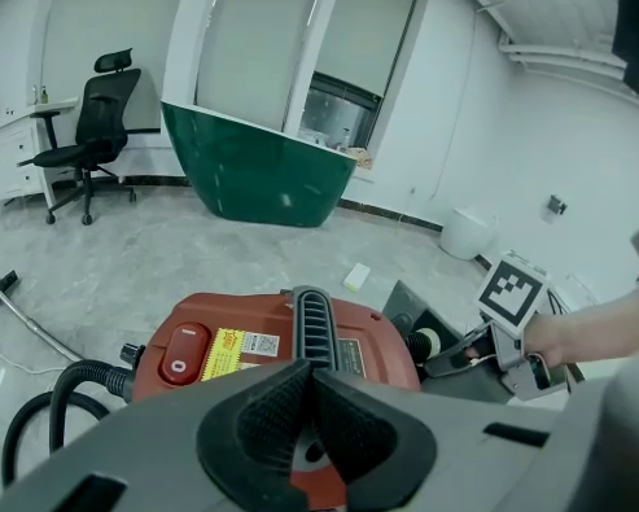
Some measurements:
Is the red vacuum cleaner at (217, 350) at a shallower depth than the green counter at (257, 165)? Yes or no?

Yes.

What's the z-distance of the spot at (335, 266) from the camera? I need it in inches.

42.3 in or so.

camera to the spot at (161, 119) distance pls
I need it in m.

Around 1.220 m.

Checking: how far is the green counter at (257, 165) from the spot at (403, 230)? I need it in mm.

Straight line: 1616 mm.

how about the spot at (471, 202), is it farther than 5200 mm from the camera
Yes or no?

No.

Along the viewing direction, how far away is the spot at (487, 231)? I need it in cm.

I'd estimate 171.6 cm.

